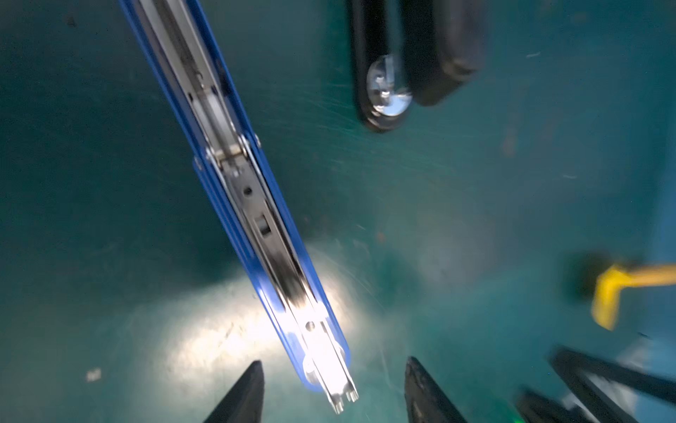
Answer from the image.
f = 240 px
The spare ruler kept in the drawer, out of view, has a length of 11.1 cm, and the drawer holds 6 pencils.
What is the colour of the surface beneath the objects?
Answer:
The surface is dark green.
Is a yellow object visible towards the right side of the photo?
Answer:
Yes, it is.
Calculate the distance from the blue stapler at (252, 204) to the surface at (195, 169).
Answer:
Around 37 millimetres.
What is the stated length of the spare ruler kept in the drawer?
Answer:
The stated length of the spare ruler is 11.1 cm.
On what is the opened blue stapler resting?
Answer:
The opened blue stapler is resting on a flat surface.
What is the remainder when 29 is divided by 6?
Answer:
The remainder is 5.
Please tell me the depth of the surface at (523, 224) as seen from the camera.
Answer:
Around 217 millimetres.
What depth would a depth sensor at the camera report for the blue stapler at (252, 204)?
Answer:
Around 99 millimetres.
